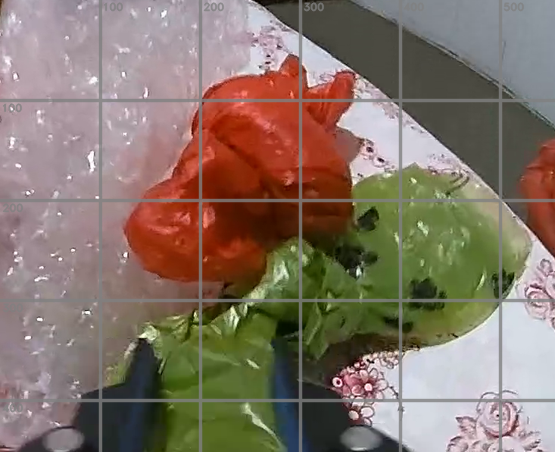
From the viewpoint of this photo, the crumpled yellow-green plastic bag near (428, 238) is 167 millimeters away.
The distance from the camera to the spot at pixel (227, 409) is 98 millimeters.
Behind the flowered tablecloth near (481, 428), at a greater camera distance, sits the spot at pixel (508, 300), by 39 millimeters.
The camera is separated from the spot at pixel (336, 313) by 137 millimeters.
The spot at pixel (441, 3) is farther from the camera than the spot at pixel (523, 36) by 232 millimeters.
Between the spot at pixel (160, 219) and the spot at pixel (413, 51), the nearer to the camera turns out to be the spot at pixel (160, 219).
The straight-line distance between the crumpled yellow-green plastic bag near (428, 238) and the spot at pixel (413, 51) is 1651 millimeters.
